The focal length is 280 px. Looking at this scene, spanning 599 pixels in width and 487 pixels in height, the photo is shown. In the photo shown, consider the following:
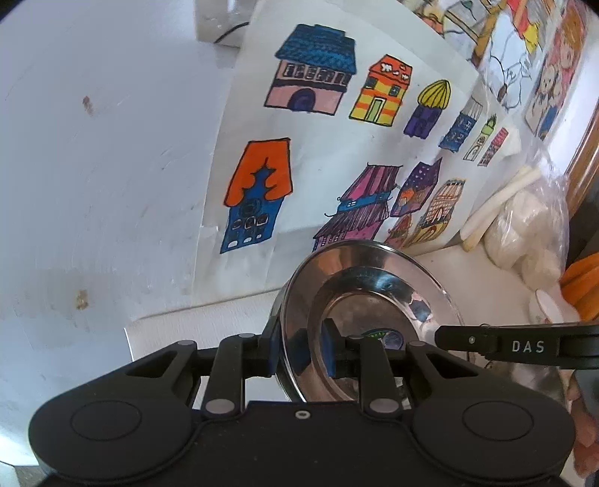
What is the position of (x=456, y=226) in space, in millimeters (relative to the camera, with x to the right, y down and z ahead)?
(226, -37, 364)

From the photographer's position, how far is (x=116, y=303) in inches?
6.34

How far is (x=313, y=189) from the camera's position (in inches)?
7.22

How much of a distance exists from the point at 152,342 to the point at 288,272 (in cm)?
12.3

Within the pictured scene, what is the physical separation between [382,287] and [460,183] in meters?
0.202

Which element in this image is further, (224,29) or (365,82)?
(365,82)

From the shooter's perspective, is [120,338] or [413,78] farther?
[120,338]

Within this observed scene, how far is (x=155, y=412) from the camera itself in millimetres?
52

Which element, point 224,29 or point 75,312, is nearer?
point 224,29

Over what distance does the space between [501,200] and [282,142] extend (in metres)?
0.425

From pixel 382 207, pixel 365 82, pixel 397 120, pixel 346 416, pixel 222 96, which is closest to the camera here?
pixel 346 416

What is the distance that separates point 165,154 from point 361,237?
0.190 metres

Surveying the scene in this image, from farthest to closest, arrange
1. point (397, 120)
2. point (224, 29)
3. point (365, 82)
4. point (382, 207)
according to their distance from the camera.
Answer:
1. point (382, 207)
2. point (397, 120)
3. point (365, 82)
4. point (224, 29)

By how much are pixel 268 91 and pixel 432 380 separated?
0.134m

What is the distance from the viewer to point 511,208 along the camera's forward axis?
0.373m

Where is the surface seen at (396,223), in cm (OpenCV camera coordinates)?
(9.5, -2.8, 27.0)

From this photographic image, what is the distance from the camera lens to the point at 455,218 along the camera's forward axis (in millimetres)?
351

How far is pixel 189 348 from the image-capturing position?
0.280 feet

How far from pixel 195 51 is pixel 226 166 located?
2.48 inches

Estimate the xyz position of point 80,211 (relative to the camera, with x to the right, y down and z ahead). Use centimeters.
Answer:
(-11.1, -2.0, 10.9)

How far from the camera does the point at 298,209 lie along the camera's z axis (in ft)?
0.623

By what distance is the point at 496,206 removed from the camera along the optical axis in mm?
388

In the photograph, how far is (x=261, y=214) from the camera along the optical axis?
17.6 cm
